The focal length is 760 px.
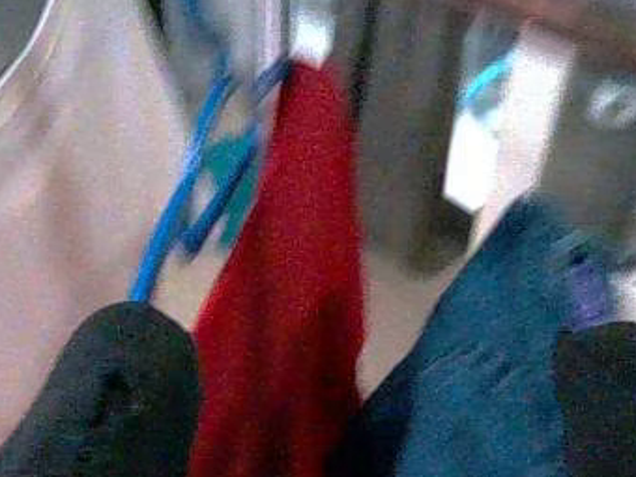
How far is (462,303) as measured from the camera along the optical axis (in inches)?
10.32

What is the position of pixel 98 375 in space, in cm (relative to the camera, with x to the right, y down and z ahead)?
(-2.3, 1.4, 7.8)

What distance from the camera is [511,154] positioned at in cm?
86.0

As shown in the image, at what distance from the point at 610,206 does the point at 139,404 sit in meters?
0.945

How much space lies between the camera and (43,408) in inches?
2.85

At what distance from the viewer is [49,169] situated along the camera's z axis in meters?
0.428

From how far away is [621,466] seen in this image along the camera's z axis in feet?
0.279

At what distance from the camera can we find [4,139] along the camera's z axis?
15.56 inches

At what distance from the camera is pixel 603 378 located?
91 mm

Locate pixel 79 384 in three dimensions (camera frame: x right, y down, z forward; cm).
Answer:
(-2.4, 1.5, 7.6)

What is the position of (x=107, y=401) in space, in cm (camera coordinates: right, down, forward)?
(-2.1, 1.6, 7.4)

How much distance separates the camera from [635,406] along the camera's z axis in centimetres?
8.4

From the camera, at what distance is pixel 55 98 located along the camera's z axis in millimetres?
426
